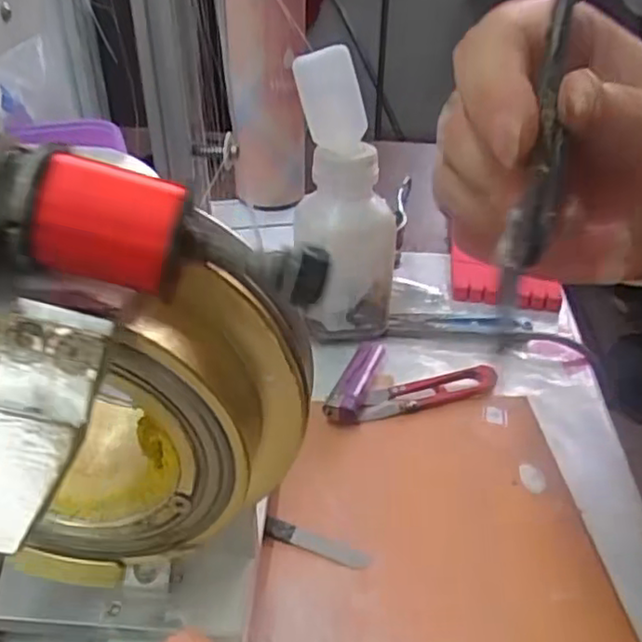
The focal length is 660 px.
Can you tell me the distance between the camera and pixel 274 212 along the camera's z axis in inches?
23.59

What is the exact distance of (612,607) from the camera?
29.9cm

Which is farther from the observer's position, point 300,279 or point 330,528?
point 330,528

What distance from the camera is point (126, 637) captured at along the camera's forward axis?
246mm

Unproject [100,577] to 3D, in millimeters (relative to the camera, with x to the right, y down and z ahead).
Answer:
(-69, 79, 205)

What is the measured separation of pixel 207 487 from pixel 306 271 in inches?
2.89

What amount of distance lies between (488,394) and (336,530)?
0.455 ft

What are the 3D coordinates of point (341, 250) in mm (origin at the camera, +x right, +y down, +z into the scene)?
(12, -44, 409)

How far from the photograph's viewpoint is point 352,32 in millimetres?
1830

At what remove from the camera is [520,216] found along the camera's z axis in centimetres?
14.1

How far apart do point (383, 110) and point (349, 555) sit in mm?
1979

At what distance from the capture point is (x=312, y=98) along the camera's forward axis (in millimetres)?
382

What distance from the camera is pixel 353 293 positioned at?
42.7 cm

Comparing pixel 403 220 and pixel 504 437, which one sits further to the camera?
pixel 403 220

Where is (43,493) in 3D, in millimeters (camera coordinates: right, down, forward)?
(-54, 34, 128)

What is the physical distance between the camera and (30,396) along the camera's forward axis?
0.133 m

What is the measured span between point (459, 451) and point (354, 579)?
102 mm

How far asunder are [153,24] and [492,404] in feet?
0.920

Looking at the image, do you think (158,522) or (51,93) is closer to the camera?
(158,522)

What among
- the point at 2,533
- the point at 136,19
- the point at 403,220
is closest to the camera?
the point at 2,533

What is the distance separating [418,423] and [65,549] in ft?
0.755

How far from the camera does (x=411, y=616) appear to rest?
293 millimetres

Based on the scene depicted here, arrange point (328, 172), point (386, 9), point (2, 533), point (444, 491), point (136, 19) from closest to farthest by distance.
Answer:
point (2, 533) < point (136, 19) < point (444, 491) < point (328, 172) < point (386, 9)
